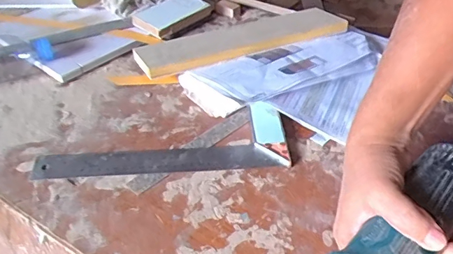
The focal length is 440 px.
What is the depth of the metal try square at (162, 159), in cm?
55.5
